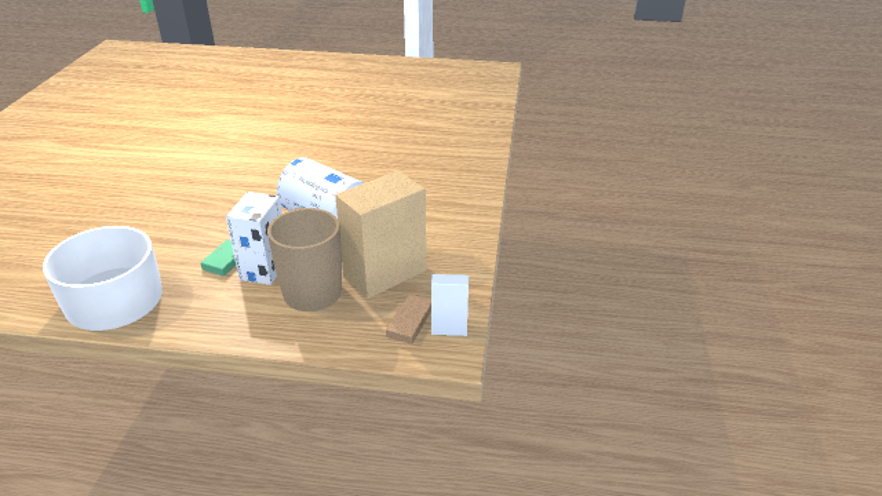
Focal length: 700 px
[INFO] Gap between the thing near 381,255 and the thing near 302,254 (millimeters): 5 mm
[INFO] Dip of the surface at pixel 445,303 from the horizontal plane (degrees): 90 deg
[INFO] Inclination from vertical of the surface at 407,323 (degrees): 90 deg
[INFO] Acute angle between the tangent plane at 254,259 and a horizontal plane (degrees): 90 deg
